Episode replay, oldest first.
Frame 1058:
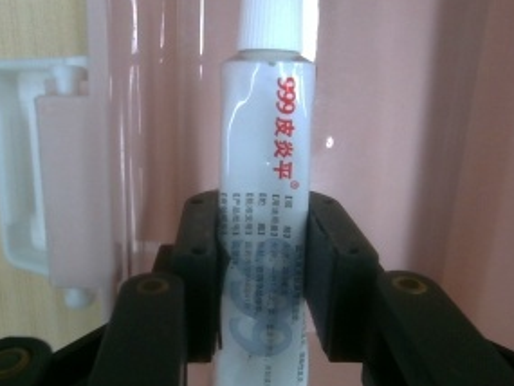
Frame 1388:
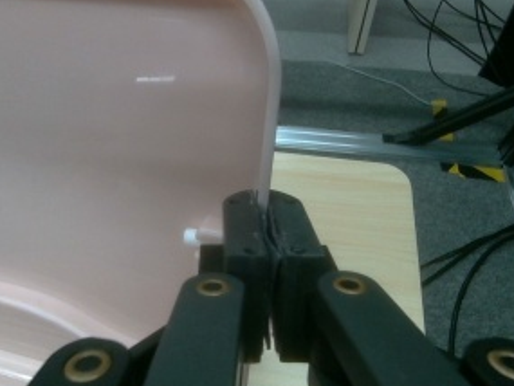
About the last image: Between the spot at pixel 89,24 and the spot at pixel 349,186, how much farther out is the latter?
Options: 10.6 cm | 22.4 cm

22.4 cm

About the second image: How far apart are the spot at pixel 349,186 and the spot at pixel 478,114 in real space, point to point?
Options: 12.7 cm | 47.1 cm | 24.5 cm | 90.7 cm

90.7 cm

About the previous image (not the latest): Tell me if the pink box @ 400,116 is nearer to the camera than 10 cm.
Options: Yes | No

No

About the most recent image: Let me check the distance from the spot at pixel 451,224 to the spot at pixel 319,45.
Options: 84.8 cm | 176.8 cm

84.8 cm

